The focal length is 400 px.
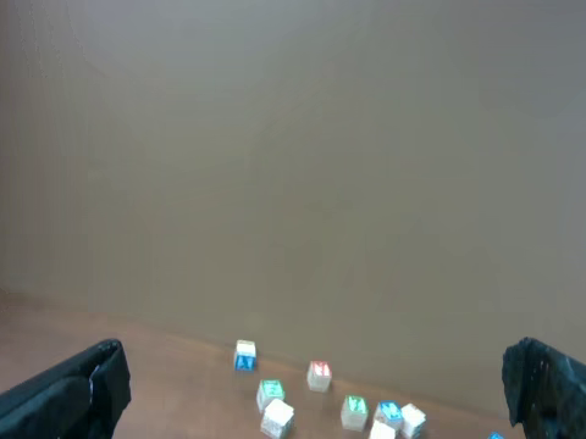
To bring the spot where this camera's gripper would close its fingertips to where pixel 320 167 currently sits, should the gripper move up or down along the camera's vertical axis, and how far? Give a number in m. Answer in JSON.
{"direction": "up", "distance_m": 0.112}

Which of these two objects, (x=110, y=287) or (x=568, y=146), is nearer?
(x=568, y=146)

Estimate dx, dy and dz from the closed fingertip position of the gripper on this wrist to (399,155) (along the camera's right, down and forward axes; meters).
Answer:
(0.153, -0.130, 0.487)

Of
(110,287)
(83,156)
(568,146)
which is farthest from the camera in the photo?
(110,287)

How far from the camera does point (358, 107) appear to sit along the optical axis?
0.572m

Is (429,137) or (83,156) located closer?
(429,137)

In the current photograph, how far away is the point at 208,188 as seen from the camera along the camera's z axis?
0.619 m

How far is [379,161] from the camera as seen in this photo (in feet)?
1.923

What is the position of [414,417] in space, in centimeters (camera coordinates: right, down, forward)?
(18.3, 29.8, 57.9)

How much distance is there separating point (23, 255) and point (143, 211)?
0.217 meters

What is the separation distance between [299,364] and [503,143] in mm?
480

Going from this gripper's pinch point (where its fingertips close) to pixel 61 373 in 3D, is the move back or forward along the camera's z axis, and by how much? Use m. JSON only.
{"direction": "back", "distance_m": 0.018}

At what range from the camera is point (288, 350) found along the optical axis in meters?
0.668

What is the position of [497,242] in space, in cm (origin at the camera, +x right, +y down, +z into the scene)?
(32.1, 3.5, 59.6)

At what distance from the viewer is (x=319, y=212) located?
0.611m

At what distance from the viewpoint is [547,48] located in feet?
1.738

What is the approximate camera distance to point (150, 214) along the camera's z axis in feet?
2.087

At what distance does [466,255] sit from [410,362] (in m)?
0.206

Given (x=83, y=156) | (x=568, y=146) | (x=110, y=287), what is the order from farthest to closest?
(x=110, y=287) > (x=83, y=156) > (x=568, y=146)

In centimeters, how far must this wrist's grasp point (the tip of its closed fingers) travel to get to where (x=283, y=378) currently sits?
59.2

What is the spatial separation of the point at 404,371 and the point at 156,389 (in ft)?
1.282

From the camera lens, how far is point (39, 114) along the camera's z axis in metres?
0.617

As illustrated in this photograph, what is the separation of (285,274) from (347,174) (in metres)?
0.188

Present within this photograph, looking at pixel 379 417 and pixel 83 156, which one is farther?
pixel 83 156

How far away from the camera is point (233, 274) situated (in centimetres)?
64.6

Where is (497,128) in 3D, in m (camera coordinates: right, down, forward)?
(0.301, -0.134, 0.560)

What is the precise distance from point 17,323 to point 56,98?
34.2 cm
